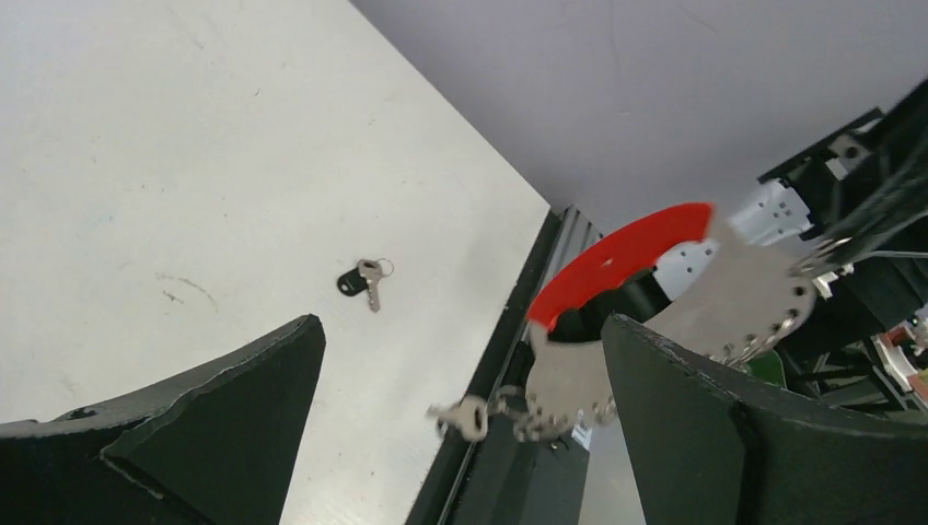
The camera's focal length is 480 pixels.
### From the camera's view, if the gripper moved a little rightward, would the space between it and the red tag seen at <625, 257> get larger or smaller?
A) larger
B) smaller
B

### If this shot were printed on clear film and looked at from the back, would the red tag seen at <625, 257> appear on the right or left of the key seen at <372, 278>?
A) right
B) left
B

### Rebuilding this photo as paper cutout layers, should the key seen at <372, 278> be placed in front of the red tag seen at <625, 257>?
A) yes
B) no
B

